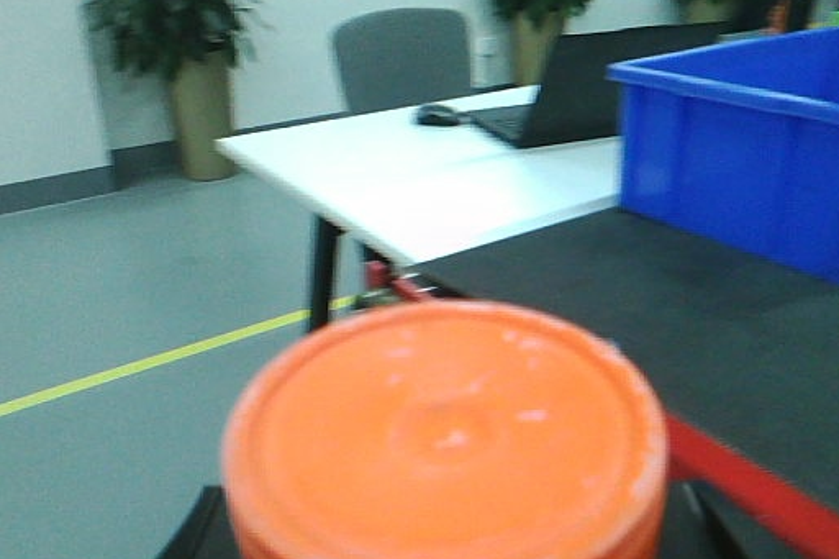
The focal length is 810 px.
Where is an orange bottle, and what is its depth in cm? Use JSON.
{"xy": [444, 509], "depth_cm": 8.0}
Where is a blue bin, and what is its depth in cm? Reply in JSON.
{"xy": [805, 146], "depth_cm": 84.6}
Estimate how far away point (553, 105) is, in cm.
142.3
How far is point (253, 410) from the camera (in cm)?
9.2
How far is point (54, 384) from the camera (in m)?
2.101
